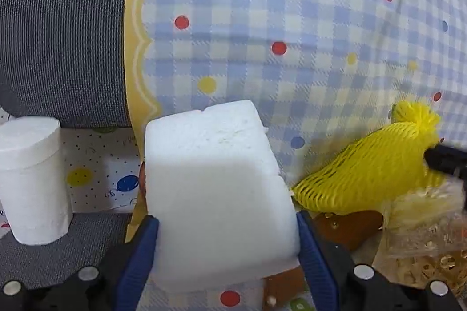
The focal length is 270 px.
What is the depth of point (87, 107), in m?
0.23
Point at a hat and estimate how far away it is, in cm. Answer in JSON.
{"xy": [372, 169], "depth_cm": 22.8}
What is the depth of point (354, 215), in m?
0.24
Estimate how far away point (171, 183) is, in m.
0.13
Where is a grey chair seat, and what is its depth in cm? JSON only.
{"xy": [17, 262], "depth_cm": 18.3}
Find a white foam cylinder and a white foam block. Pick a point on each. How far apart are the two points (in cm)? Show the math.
White foam cylinder: at (26, 177), depth ≈ 17.8 cm
White foam block: at (217, 191), depth ≈ 12.5 cm
Difference in the image plane ≈ 15.7 cm
Depth difference = 17.8 − 12.5 = 5.3 cm
Total distance = √(difference in the image plane² + depth difference²) = √(15.7² + 5.3²) = 16.6 cm
